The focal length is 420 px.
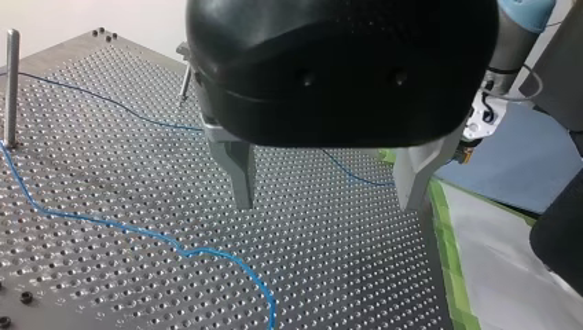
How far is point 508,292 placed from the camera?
2.433 ft

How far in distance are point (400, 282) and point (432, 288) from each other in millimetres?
58

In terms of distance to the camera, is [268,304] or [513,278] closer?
[268,304]

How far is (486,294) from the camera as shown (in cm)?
70.3

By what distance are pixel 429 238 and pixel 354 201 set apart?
6.08 inches

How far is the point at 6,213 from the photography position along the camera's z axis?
460 millimetres

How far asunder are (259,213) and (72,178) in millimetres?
255

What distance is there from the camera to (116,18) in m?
1.368

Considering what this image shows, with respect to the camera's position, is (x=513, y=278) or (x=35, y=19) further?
(x=35, y=19)

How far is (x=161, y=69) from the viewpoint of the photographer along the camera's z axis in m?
0.887

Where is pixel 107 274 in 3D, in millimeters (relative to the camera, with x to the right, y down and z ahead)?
(-202, 103, 450)

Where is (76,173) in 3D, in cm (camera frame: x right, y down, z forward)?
(-28.7, -0.5, 54.8)

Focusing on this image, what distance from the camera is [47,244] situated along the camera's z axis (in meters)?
0.450

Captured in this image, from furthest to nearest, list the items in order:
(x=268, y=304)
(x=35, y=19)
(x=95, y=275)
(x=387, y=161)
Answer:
(x=35, y=19) → (x=387, y=161) → (x=268, y=304) → (x=95, y=275)

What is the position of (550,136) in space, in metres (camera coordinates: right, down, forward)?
(0.781, -0.127, 1.288)

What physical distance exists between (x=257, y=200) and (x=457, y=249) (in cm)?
39.2

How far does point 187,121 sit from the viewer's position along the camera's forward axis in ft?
2.501

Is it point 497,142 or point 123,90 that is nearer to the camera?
point 123,90

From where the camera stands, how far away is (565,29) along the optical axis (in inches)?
52.21

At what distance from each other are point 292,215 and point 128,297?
0.944ft

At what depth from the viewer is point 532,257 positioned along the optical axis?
897 millimetres

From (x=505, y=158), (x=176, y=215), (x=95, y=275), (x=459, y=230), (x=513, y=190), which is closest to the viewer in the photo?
(x=95, y=275)

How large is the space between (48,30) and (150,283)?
4.353ft
